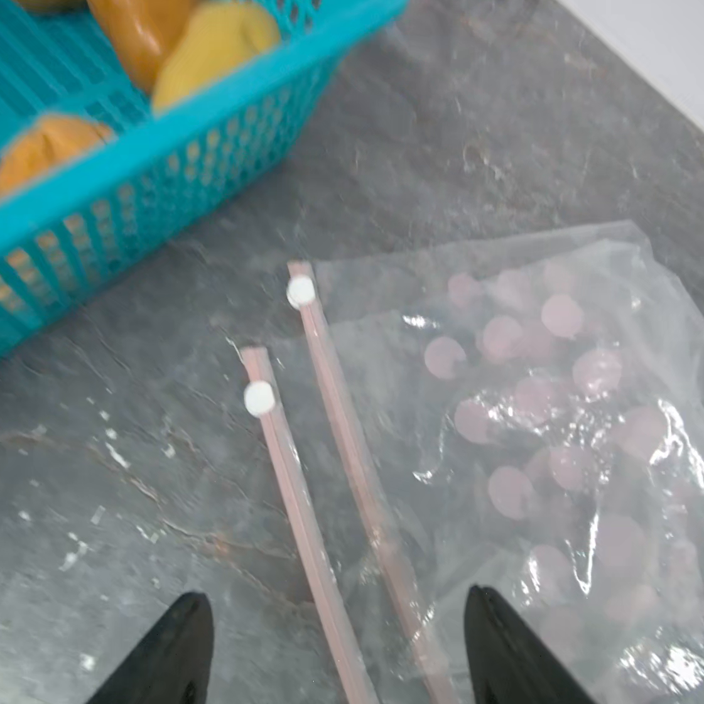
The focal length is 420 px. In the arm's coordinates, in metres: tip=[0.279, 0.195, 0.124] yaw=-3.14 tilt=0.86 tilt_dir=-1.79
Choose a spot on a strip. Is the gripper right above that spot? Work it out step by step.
Strip: at (301, 516)
Going straight down, the gripper lands at: (279, 576)
Gap right in the picture ≈ 0.009 m
Gap up in the picture ≈ 0.025 m
Picture right, in the arm's axes = (cos(yaw), sin(yaw)) = (cos(-3.14), sin(-3.14)) = (-1.000, -0.002)
Picture up, in the arm's axes = (-sin(yaw), cos(yaw)) = (0.002, -1.000)
Move = gap right × picture right + gap up × picture up = 0.009 × (-1.000, -0.002) + 0.025 × (0.002, -1.000) = (-0.009, -0.025) m
Goal = tip + move = (0.279, 0.195) + (-0.009, -0.025) = (0.270, 0.170) m
Distance to move = √((-0.009)² + (-0.025)²) = 0.027 m
Lined up (within 0.02 m)? 0.027 ≥ 0.02, so no
